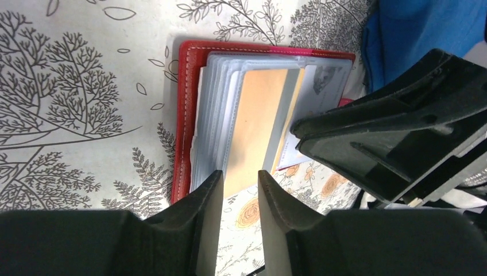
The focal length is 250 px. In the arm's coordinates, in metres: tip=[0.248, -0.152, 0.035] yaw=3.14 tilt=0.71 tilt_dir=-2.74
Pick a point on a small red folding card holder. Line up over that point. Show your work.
Small red folding card holder: pixel (195, 49)
Spot straight below the gripper: (232, 164)
Offset right in the image ≈ -0.010 m
Offset up in the image ≈ 0.069 m
Image right, in the arm's axes = (cos(yaw), sin(yaw)) = (cos(3.14), sin(3.14)) = (-1.000, 0.002)
Image up, in the arm's axes = (-sin(yaw), cos(yaw)) = (-0.002, -1.000)
Move = offset right * image right + offset up * image up = -0.010 * (-1.000, 0.002) + 0.069 * (-0.002, -1.000) = (0.010, -0.069) m
Target = tip + move = (0.248, -0.152) + (0.010, -0.069) = (0.258, -0.221) m
Distance to move = sqrt(0.010^2 + (-0.069)^2) = 0.070 m
Lined up before moving (within 0.02 m)? 0.070 >= 0.02, so no
